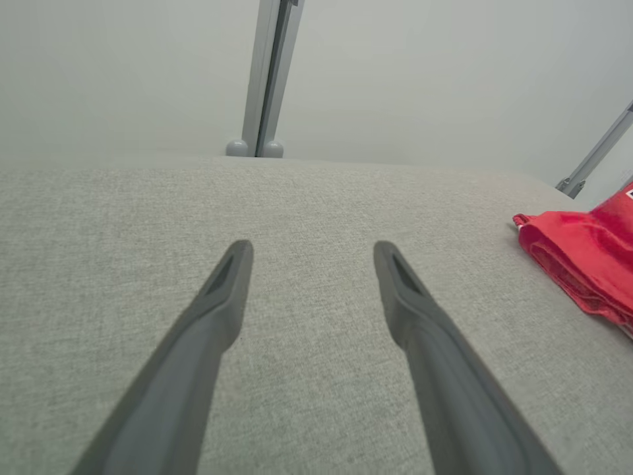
Question: In this picture, how far from the camera is the grey post located at x=260, y=80?
Options: 0.529 meters | 0.275 meters
Answer: 0.529 meters

Question: Let me know whether the spot at pixel x=318, y=253 is farther from the camera than 0.15 meters.
Options: Yes | No
Answer: Yes

Question: Tell me the distance between the camera and the spot at pixel x=194, y=35.
Options: 0.451 meters | 0.225 meters
Answer: 0.451 meters

Question: distance between the grey post located at x=260, y=80 and the spot at pixel x=218, y=311?
Options: 0.188 meters | 0.907 meters | 0.536 meters | 0.317 meters
Answer: 0.536 meters

